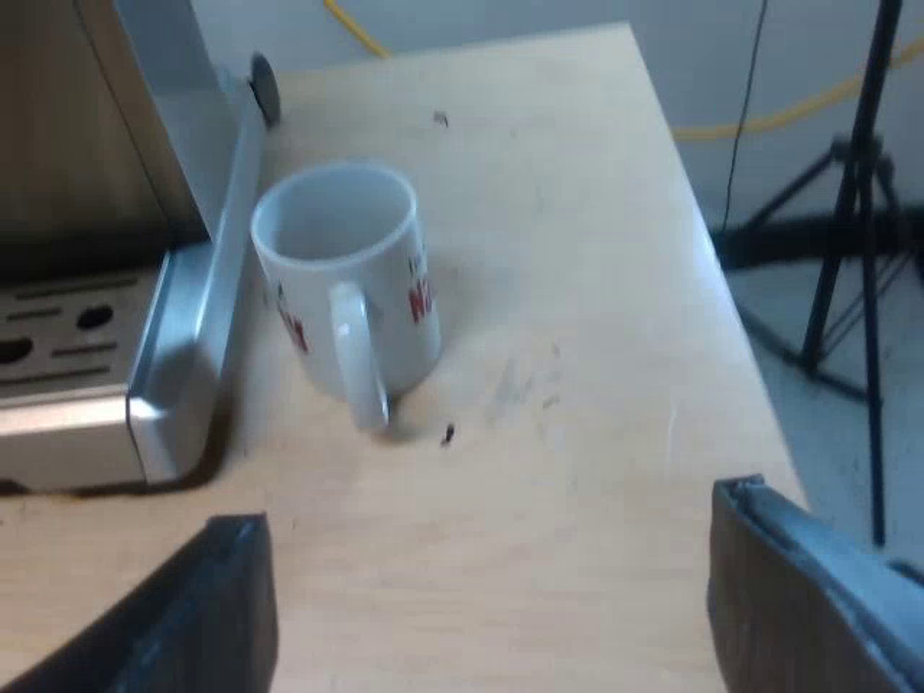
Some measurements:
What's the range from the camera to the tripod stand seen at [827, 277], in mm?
1298 millimeters.
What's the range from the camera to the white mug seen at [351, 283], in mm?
409 millimeters.
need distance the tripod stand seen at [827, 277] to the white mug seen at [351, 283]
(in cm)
106.1 centimeters.
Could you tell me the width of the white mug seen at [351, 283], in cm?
7.6 centimeters.
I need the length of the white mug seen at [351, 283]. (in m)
0.140 meters.
